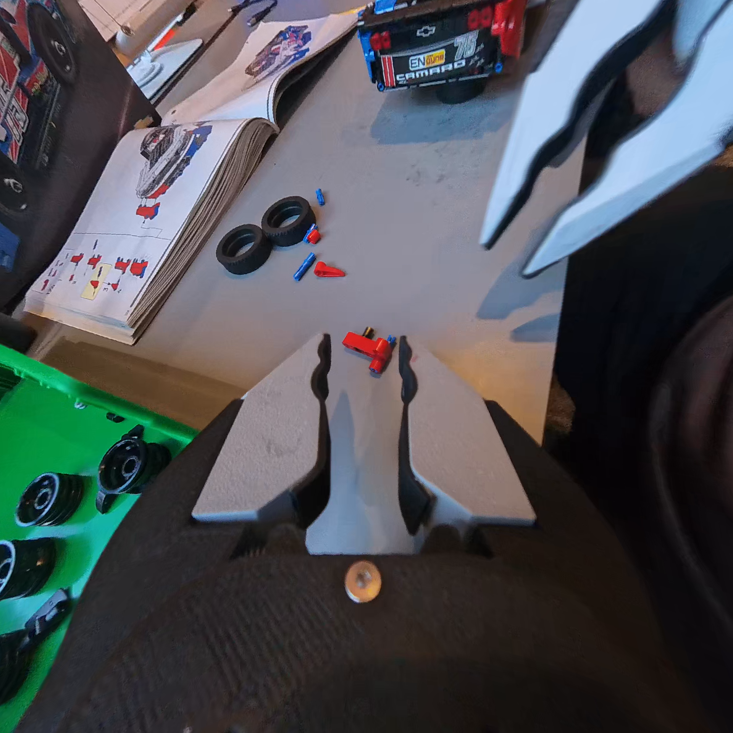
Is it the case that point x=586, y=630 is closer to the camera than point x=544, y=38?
yes
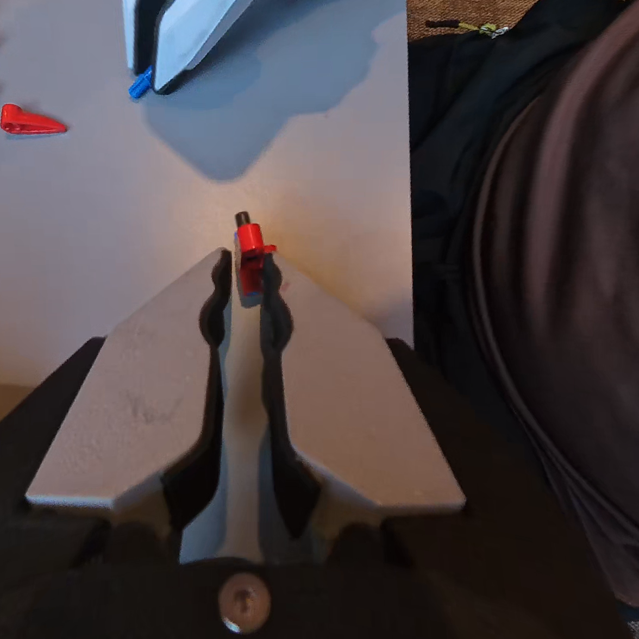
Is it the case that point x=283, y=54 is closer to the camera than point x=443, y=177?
yes
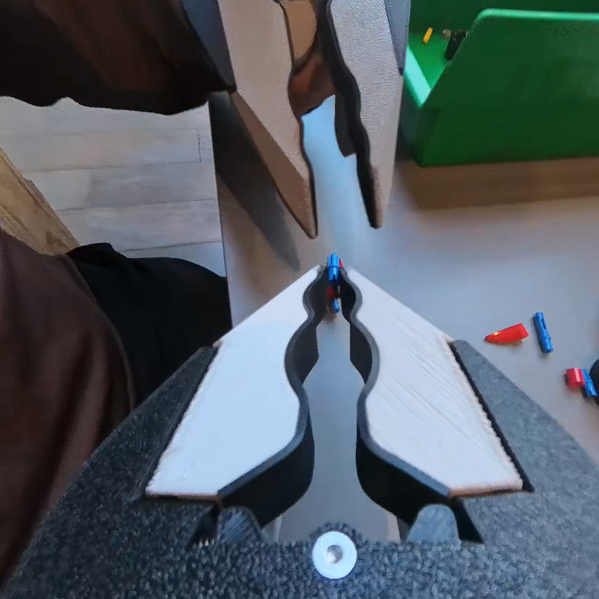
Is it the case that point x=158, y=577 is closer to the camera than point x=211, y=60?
yes
